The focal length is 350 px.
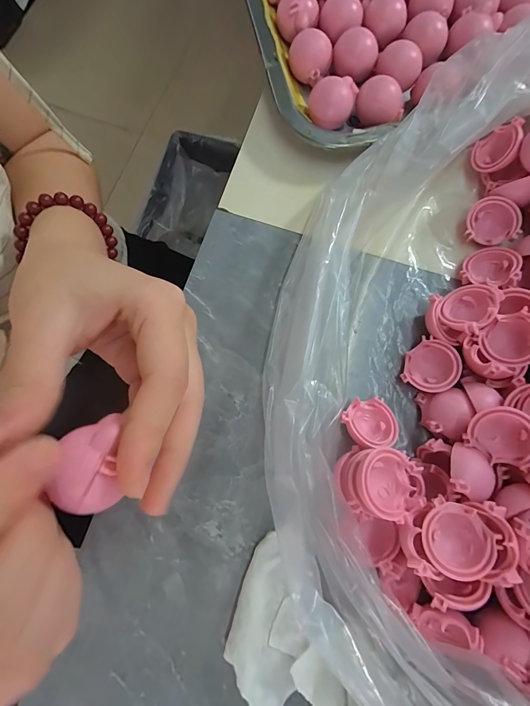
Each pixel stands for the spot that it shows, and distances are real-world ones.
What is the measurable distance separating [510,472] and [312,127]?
0.731ft

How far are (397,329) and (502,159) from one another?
0.123m

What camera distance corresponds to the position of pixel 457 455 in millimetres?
170

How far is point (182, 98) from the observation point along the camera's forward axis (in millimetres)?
1579

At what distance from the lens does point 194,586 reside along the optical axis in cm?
19.2

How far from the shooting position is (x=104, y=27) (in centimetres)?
144.3

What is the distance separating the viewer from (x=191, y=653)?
0.614 ft

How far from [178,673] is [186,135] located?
109.5 centimetres

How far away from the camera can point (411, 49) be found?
0.684 ft

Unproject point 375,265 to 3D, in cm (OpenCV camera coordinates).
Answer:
(7.1, -5.7, 21.7)

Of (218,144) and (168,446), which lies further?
(218,144)

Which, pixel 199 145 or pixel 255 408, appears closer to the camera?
pixel 255 408

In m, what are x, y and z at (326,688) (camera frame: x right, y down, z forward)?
(0.030, 0.159, 0.175)

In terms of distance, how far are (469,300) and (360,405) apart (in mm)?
86

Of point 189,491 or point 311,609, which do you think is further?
point 189,491

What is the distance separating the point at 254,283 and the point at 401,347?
0.326 feet

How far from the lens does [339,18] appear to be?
228mm

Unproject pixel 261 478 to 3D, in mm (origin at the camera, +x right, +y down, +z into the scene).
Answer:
(-1, 69, 200)

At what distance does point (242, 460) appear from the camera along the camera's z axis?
201mm

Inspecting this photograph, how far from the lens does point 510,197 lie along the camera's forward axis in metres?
0.200

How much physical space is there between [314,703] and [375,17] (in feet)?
1.317

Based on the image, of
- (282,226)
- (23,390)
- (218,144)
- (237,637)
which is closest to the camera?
(23,390)

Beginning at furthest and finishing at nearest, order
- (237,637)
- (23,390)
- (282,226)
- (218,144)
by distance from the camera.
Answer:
(218,144) > (282,226) > (237,637) > (23,390)
